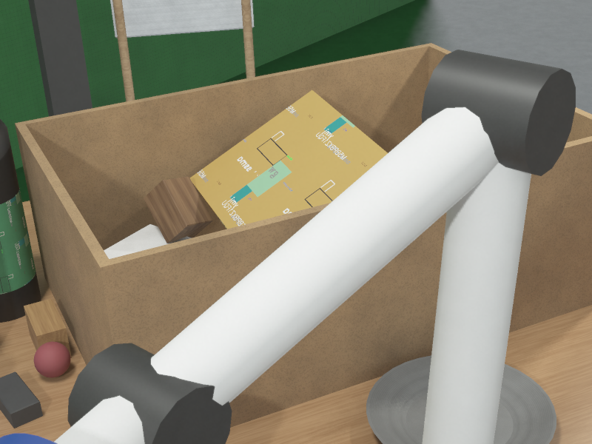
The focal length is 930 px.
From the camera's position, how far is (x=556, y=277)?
1.071 m

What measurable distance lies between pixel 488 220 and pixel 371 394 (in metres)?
0.526

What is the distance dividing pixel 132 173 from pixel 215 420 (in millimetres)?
819

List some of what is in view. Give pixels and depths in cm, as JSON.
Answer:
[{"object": "block", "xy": [177, 209], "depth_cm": 114.0}, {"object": "ball", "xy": [52, 360], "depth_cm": 101.2}]

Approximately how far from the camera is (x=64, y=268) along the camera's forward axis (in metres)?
1.026

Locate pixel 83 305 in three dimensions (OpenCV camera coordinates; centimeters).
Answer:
(-22.1, 8.7, 96.1)

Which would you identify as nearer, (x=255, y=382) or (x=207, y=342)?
(x=207, y=342)

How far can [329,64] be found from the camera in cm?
128.3

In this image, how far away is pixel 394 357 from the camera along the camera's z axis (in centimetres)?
100.8

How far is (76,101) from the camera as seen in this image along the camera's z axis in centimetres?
272.7

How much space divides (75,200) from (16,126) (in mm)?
127

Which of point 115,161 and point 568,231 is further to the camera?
point 115,161

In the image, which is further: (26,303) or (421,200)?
(26,303)

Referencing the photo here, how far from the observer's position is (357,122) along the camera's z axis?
133.6 centimetres

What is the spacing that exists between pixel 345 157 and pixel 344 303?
22.1cm

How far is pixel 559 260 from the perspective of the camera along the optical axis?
3.483 ft

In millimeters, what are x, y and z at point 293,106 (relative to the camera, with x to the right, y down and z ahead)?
(-3, -151, 1218)

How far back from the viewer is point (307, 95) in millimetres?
1221
